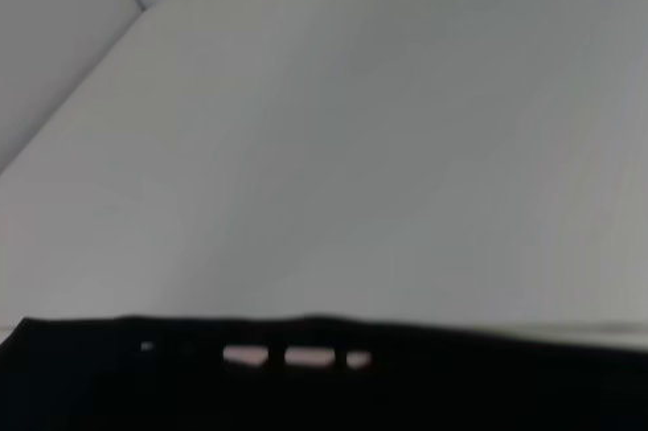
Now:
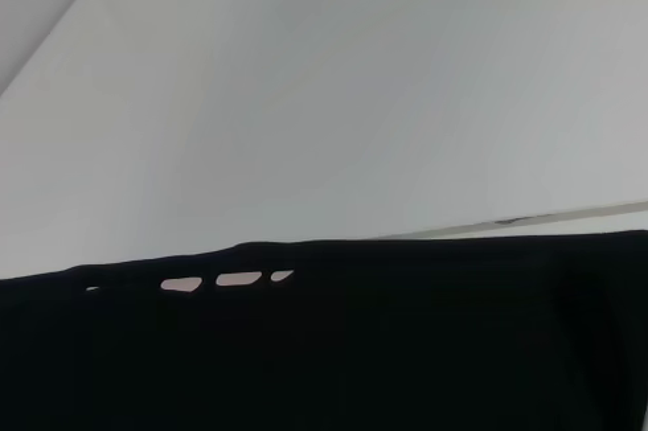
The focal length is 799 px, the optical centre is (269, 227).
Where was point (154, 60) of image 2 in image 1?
[213, 100]
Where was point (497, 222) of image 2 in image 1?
[607, 331]
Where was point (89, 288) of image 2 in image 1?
[143, 344]
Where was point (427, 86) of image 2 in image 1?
[519, 165]
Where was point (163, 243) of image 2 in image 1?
[223, 303]
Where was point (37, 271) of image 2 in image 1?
[85, 316]
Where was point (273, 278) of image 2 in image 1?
[348, 362]
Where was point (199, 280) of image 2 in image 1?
[264, 352]
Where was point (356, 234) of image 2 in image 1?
[442, 322]
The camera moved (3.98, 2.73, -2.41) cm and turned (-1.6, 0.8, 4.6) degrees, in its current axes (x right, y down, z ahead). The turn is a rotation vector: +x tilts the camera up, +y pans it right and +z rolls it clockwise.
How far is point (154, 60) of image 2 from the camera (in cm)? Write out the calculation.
Match in image 1: (213, 100)
Lens distortion: small
Corrected for the turn = (213, 100) rotated by (1.6, -0.8, -4.6) degrees = (191, 82)
Parallax in x = 191 − 154 = 37 px
Pixels from centre = 191 − 269 = -78 px
Depth = (focal length × move right − pixels from centre × move ahead) ÷ parallax = (799 × 3.98 − (-78) × (-2.41)) ÷ 37 = (3180.02 − 187.98) ÷ 37 = 2992.04 ÷ 37 = 80.9 cm
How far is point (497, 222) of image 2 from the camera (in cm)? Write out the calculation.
Match in image 1: (607, 331)
Lens distortion: small
Corrected for the turn = (607, 331) rotated by (1.6, -0.8, -4.6) degrees = (599, 281)
Parallax in x = 599 − 497 = 102 px
Pixels from centre = 599 − 269 = 330 px
Depth = (focal length × move right − pixels from centre × move ahead) ÷ parallax = (799 × 3.98 − 330 × (-2.41)) ÷ 102 = (3180.02 − (-795.3)) ÷ 102 = 3975.32 ÷ 102 = 39.0 cm
